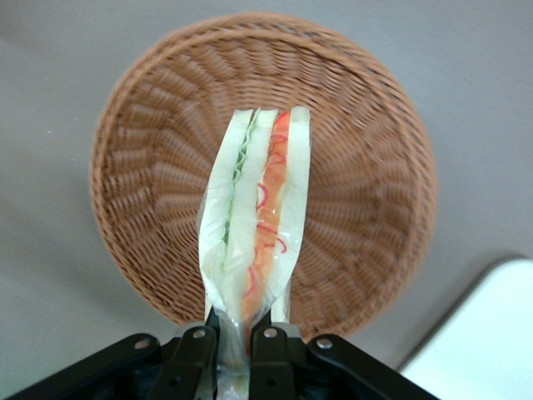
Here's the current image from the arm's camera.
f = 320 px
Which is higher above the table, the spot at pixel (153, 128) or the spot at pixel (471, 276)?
The spot at pixel (153, 128)

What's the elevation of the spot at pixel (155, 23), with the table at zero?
Approx. 0 millimetres

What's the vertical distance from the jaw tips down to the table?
Approx. 169 millimetres

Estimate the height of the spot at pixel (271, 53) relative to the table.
Approx. 40 millimetres

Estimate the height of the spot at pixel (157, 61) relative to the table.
Approx. 58 millimetres

